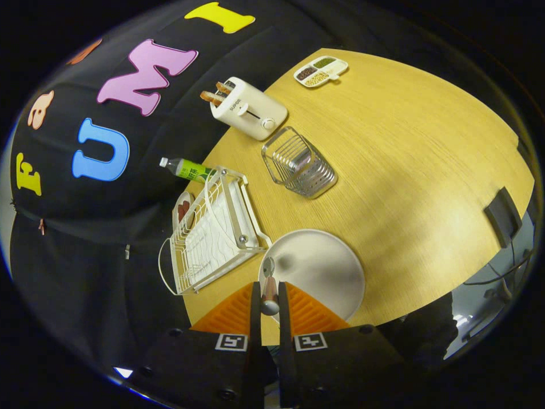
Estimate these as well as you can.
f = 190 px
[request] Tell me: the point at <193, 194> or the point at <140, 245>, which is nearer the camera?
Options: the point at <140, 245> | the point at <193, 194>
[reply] the point at <193, 194>
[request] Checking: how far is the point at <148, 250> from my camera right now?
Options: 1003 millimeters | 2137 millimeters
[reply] 1003 millimeters
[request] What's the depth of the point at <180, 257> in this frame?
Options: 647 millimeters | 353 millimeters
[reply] 647 millimeters
